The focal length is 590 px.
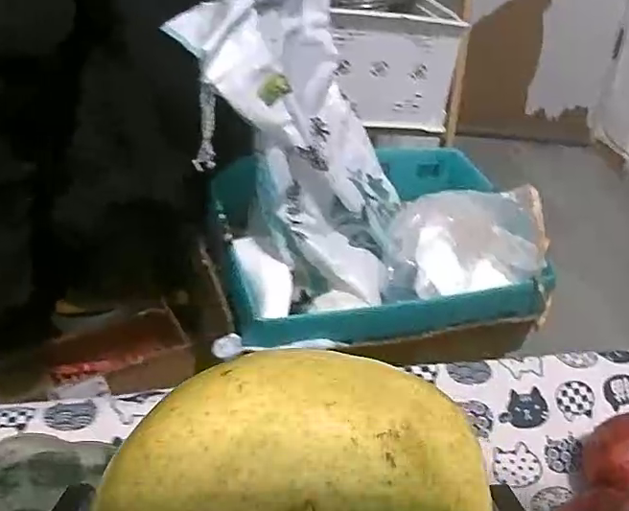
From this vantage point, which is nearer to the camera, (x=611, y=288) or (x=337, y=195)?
(x=337, y=195)

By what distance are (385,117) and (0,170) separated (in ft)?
1.65

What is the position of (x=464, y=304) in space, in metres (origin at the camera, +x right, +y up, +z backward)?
(0.150, -0.047, -0.574)

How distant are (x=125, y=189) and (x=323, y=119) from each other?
229 mm

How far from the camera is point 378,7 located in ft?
2.65

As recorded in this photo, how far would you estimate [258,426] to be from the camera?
0.264 feet

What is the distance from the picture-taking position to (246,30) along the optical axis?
0.49m

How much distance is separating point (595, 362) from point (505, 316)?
0.479ft

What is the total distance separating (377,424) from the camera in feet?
0.27

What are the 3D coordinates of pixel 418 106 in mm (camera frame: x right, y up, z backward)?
(143, 206, -786)

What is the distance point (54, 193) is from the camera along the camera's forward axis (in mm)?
592

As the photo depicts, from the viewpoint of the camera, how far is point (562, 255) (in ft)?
4.36

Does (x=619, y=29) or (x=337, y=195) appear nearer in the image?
(x=337, y=195)

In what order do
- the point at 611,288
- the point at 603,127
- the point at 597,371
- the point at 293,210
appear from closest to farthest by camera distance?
the point at 597,371
the point at 293,210
the point at 611,288
the point at 603,127

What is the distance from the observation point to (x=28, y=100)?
460 mm

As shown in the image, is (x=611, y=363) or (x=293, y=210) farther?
(x=293, y=210)

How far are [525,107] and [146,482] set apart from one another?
1.91 meters

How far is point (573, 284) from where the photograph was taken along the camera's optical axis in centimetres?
124.1

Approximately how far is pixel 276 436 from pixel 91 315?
2.630ft

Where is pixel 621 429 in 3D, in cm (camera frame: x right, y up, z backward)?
(22.2, -11.7, -36.8)

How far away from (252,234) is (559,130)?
151.5 cm

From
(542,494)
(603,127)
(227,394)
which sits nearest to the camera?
(227,394)

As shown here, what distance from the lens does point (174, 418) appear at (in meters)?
0.09
